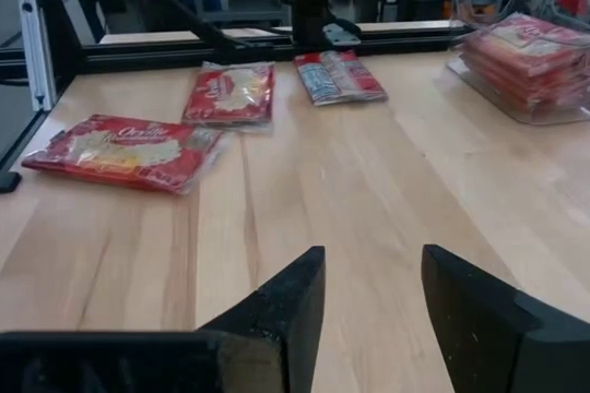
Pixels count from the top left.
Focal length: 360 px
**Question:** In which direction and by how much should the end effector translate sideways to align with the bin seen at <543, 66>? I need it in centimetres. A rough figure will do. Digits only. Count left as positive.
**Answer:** -23

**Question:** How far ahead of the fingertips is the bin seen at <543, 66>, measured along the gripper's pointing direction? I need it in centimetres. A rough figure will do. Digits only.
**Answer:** 34

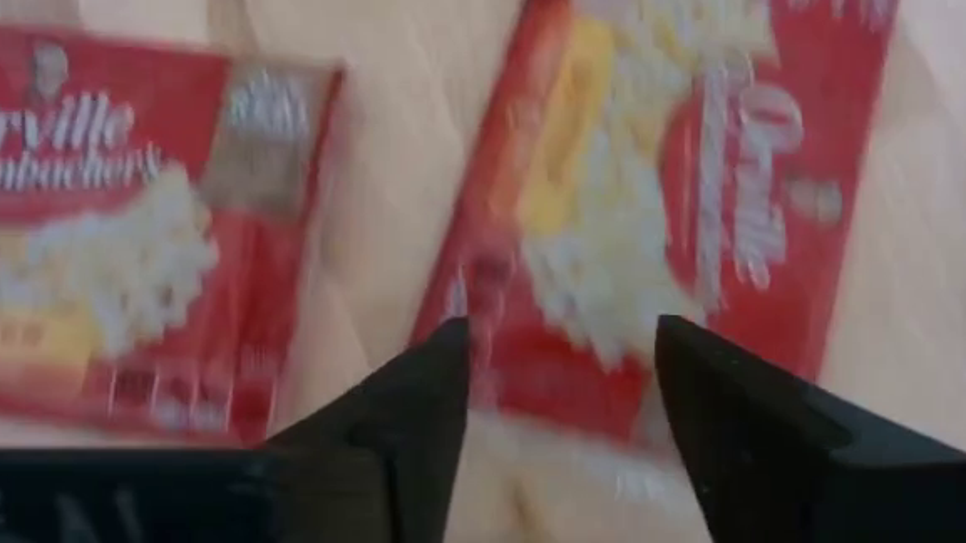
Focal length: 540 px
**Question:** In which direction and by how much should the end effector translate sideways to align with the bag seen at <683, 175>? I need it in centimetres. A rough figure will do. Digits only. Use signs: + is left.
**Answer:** -4

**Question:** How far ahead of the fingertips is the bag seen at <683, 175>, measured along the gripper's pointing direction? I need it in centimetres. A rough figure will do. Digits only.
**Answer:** 5

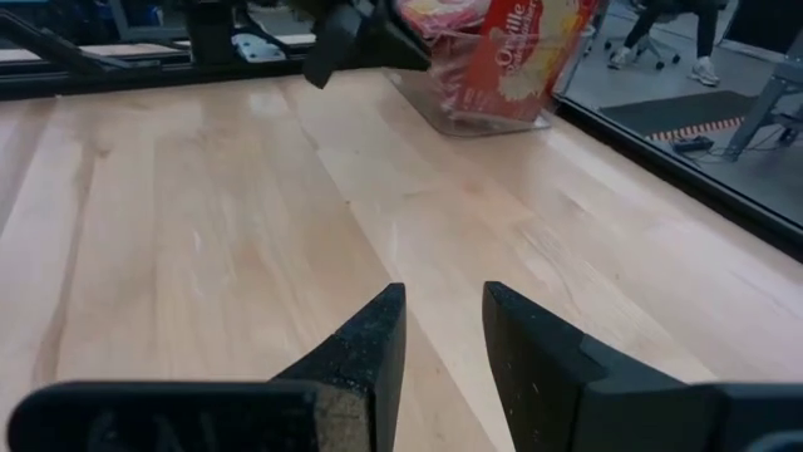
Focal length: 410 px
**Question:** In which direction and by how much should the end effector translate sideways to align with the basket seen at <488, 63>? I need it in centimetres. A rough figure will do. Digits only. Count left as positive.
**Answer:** -7

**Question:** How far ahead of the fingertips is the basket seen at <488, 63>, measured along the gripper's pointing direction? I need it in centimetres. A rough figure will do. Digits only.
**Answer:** 31

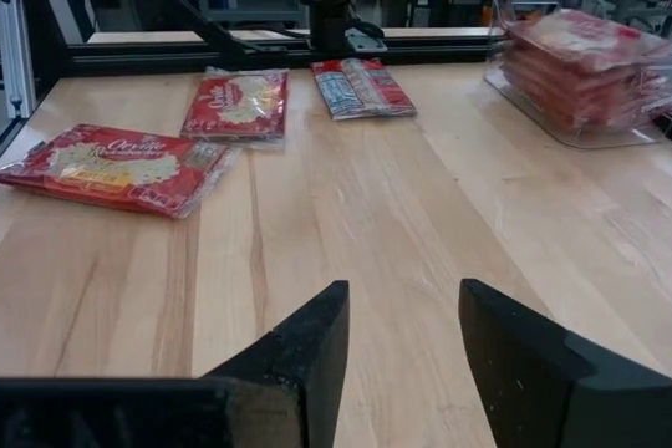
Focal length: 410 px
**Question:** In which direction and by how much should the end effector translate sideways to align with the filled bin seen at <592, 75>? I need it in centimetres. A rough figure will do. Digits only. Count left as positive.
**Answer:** -22

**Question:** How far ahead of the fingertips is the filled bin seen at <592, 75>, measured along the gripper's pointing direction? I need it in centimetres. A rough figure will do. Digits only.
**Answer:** 35

